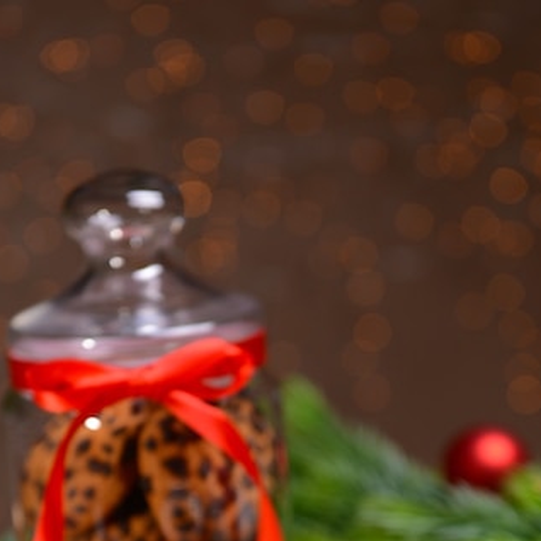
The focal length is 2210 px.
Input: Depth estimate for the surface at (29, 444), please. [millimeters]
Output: Approx. 860 mm
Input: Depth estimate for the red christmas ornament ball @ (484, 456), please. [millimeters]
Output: Approx. 1061 mm
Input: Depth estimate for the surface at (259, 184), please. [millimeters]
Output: Approx. 1451 mm
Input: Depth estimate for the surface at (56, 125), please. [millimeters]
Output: Approx. 1435 mm
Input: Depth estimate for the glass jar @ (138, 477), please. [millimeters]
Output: Approx. 828 mm
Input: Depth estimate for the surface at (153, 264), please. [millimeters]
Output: Approx. 860 mm
